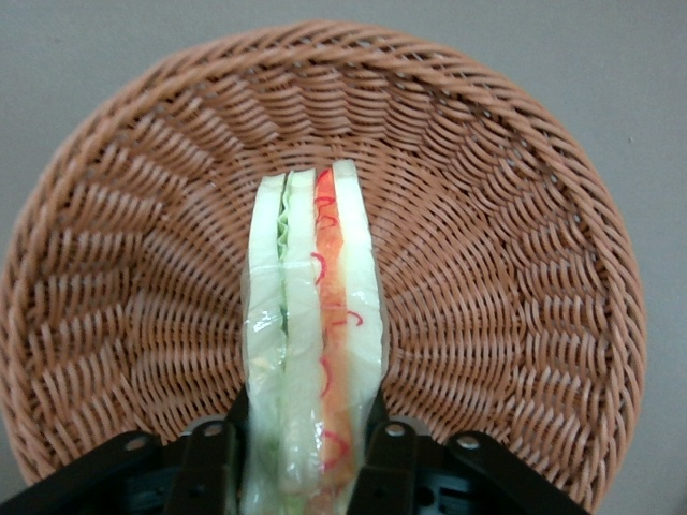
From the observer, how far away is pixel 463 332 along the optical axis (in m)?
0.23

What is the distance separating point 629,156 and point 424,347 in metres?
0.16

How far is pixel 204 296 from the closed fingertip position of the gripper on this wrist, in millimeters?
94

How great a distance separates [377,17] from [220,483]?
233mm

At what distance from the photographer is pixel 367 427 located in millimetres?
127

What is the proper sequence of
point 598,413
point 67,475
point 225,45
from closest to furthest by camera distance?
point 67,475 → point 225,45 → point 598,413

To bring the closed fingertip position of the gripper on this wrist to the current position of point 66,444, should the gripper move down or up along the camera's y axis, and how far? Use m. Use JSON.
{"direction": "down", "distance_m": 0.034}

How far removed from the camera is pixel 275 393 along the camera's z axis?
0.436 feet

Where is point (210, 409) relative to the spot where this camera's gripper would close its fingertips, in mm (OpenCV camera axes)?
(-62, 28, 65)

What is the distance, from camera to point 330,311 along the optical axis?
0.14 m

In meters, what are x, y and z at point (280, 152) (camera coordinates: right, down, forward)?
(-0.035, -0.058, 0.219)

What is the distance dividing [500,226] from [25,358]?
0.24 m

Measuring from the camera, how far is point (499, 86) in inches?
6.89

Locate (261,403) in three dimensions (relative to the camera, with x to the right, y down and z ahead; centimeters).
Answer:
(-2.7, 4.5, 13.2)

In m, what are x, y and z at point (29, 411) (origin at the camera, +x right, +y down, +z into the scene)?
(-0.143, 0.067, 0.187)

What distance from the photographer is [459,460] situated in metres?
0.10

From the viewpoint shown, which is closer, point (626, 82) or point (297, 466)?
point (297, 466)

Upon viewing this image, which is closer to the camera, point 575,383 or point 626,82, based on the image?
point 575,383

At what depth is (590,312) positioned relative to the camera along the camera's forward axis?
0.20 meters

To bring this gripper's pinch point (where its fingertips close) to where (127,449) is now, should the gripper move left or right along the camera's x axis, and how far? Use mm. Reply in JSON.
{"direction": "left", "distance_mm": 44}

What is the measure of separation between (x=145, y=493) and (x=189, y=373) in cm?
12.9

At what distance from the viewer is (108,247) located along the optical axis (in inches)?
8.08

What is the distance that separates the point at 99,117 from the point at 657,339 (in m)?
0.32

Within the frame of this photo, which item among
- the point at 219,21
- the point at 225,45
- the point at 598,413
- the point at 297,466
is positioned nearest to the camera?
the point at 297,466

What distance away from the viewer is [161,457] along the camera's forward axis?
0.366 feet

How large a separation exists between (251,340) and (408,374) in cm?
12.0

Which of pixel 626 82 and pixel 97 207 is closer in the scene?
pixel 97 207
